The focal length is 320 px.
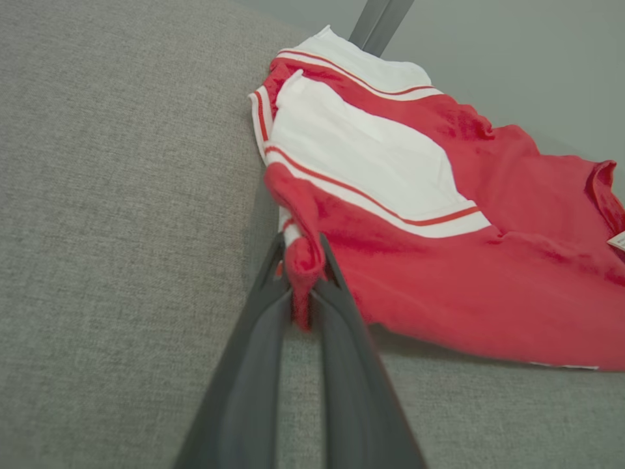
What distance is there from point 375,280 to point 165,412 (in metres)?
0.102

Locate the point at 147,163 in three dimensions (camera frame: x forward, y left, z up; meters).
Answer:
(0.146, 0.080, 0.034)

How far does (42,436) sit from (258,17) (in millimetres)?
323

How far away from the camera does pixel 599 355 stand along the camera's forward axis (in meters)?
0.204

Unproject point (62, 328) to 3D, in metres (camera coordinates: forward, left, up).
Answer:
(0.104, 0.087, -0.033)

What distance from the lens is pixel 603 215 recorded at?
0.322 meters

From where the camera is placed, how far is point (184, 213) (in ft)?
0.462

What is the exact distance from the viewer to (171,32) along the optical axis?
209 millimetres

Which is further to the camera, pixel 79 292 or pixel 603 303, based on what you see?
pixel 603 303

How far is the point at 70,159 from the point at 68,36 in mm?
100

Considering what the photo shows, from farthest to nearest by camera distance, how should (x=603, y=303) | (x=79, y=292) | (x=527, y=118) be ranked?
1. (x=527, y=118)
2. (x=603, y=303)
3. (x=79, y=292)

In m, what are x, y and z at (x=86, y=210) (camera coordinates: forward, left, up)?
(0.125, 0.095, 0.010)

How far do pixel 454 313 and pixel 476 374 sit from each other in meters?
0.032

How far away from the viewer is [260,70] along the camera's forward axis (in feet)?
0.733

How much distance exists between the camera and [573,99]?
0.711 meters

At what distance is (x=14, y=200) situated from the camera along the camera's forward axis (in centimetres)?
11.5

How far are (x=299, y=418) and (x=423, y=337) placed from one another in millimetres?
69

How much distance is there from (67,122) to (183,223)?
0.256 feet

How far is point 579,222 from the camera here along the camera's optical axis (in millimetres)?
289

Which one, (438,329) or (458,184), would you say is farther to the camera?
(458,184)

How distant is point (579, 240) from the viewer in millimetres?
270

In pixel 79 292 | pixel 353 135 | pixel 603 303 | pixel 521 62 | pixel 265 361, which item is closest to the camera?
pixel 265 361

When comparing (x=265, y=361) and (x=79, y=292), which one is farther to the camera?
(x=79, y=292)
